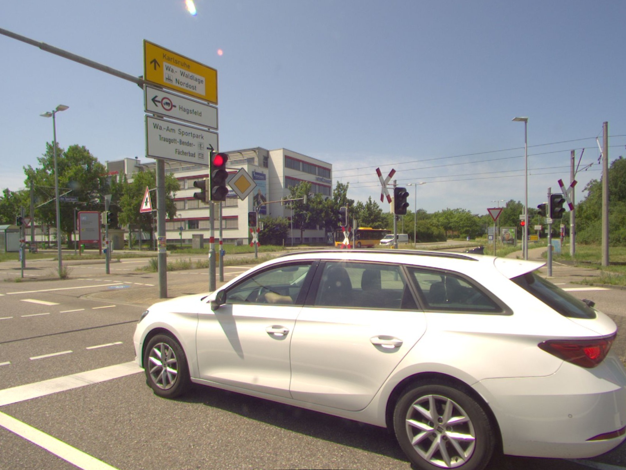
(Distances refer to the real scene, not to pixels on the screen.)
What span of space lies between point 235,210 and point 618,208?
46600 mm

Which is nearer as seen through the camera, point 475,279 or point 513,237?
point 475,279

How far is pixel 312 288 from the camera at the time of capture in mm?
3067

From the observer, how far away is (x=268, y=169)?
201 feet

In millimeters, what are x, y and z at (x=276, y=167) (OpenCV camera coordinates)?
(-5914, -10517, 62233)

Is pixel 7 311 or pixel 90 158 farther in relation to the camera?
pixel 90 158

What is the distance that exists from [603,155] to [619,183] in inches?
1169

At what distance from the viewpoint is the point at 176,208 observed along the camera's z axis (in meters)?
54.4

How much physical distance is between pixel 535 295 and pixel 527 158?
1831 centimetres

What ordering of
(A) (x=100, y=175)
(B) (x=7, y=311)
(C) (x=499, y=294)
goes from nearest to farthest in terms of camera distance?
(C) (x=499, y=294) < (B) (x=7, y=311) < (A) (x=100, y=175)

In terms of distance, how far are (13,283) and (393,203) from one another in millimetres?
14872

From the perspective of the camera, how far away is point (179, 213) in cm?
6259

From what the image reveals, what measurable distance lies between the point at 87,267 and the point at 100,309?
53.1ft

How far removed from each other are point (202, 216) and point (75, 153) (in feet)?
68.1

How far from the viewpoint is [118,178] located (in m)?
69.3

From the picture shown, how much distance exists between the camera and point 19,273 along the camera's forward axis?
1896 cm

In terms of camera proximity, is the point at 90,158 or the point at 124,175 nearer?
the point at 90,158

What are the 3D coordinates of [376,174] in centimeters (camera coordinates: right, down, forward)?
(230, -212, 1403)

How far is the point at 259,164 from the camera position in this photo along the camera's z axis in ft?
198

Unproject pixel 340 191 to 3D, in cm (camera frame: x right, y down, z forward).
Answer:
(484, -732, 6813)

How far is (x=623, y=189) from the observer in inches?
1655

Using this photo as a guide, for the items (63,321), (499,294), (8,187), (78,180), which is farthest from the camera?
(8,187)

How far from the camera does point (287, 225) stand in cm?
5725
